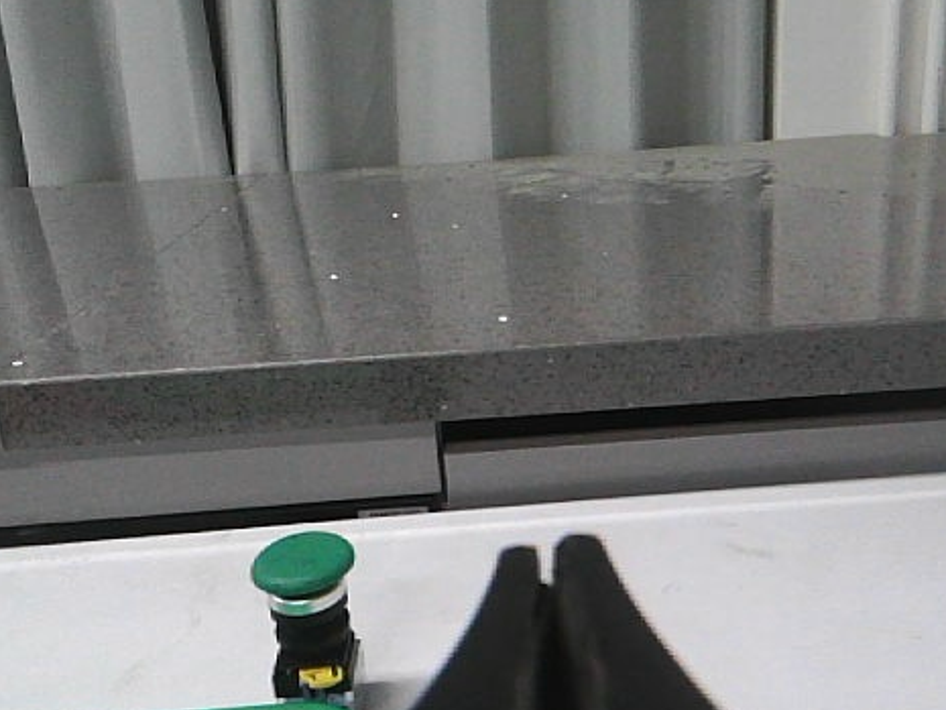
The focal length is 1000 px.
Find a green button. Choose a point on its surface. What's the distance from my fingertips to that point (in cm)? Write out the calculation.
Where the fingertips would meet: at (566, 617), depth ≈ 11.7 cm
Green button: at (300, 564), depth ≈ 38.0 cm
Forward = object depth - fingertip depth = 38.0 - 11.7 = 26.3 cm
Right of the fingertips ≈ -9.4 cm
Down from the fingertips ≈ 5.2 cm
Straight-line distance = sqrt(forward^2 + right^2 + down^2) = sqrt(26.3^2 + (-9.4)^2 + 5.2^2) = 28.4 cm
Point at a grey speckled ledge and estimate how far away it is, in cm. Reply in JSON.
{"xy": [92, 316], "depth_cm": 62.8}
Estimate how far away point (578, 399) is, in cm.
53.7
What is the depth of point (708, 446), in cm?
56.7
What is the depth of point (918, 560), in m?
0.494
